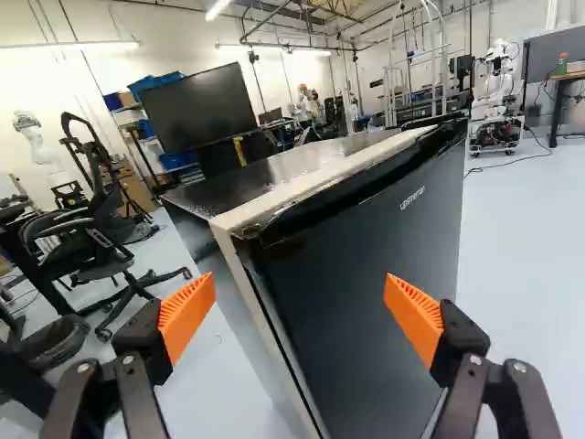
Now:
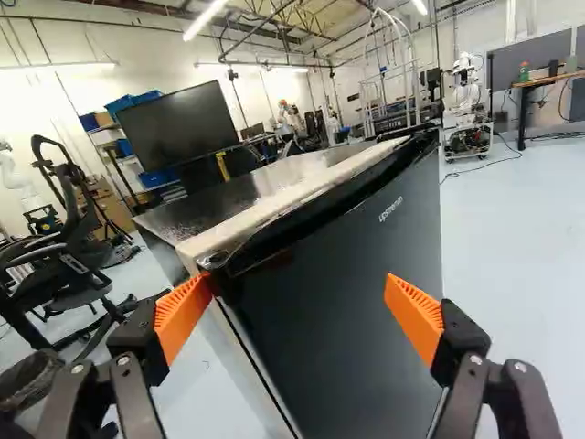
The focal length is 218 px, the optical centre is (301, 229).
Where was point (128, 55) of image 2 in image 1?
[151, 34]
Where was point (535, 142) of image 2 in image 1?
[568, 139]
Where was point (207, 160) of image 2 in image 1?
[224, 144]
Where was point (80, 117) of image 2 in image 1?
[105, 96]
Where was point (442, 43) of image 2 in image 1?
[476, 28]
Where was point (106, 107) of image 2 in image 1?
[129, 87]
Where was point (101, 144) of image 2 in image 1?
[124, 124]
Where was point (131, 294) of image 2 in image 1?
[150, 270]
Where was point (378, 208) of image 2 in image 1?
[400, 197]
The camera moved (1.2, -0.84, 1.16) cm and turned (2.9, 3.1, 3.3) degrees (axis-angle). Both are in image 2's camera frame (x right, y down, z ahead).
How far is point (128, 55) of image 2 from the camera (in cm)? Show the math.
Same point in image 1: (151, 34)
Lens distortion: too large to triangulate
Depth by eye ≈ 408.9 cm
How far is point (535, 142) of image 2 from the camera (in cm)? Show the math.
Same point in image 1: (568, 139)
Lens distortion: too large to triangulate
Depth by eye ≈ 270.9 cm
